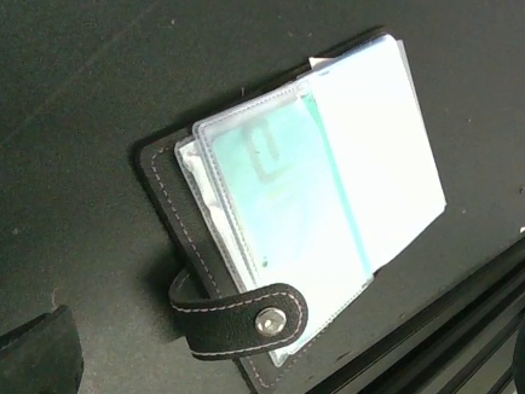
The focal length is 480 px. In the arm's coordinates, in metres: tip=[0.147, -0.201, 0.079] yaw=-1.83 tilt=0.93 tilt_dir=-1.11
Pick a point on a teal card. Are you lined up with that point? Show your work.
Teal card: at (282, 191)
Spot straight below the gripper: (135, 301)
Offset right in the picture ≈ 0.051 m
Offset up in the picture ≈ 0.036 m
Picture right, in the arm's axes = (cos(yaw), sin(yaw)) = (cos(-1.83), sin(-1.83)) = (-0.256, -0.967)
Picture up, in the arm's axes = (-sin(yaw), cos(yaw)) = (0.967, -0.256)
Move = offset right × picture right + offset up × picture up = 0.051 × (-0.256, -0.967) + 0.036 × (0.967, -0.256) = (0.022, -0.059) m
New position = tip + move = (0.147, -0.201) + (0.022, -0.059) = (0.169, -0.260) m
Distance to move = √(0.022² + (-0.059)²) = 0.063 m
Lined up (within 0.02 m)? 0.063 ≥ 0.02, so no
